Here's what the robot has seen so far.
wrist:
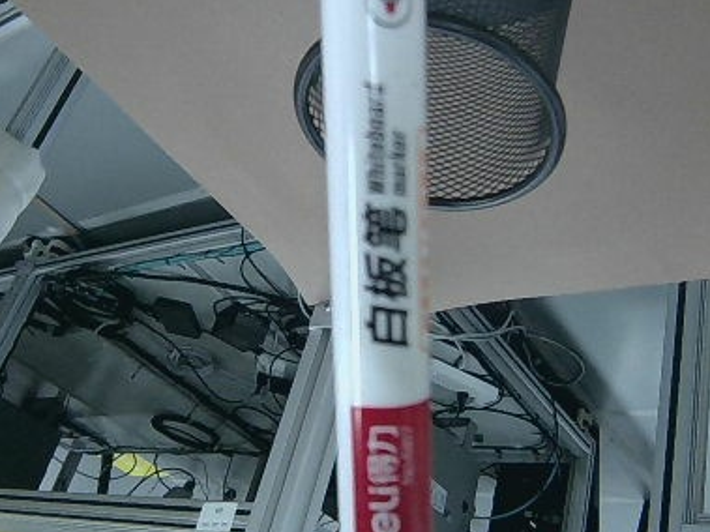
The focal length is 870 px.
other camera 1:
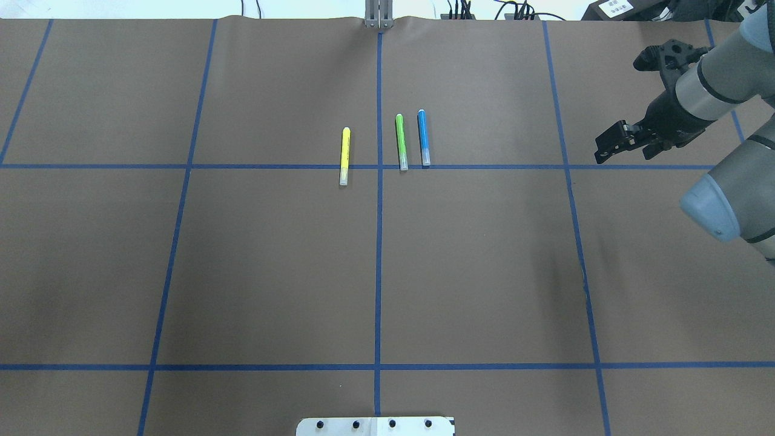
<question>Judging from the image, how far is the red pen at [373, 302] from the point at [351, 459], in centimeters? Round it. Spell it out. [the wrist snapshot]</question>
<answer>two centimetres</answer>
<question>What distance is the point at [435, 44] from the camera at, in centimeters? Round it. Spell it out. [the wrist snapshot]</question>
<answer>thirty centimetres</answer>
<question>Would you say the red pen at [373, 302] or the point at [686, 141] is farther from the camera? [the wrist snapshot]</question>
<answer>the point at [686, 141]</answer>
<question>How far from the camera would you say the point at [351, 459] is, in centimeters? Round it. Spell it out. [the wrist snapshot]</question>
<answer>twelve centimetres</answer>
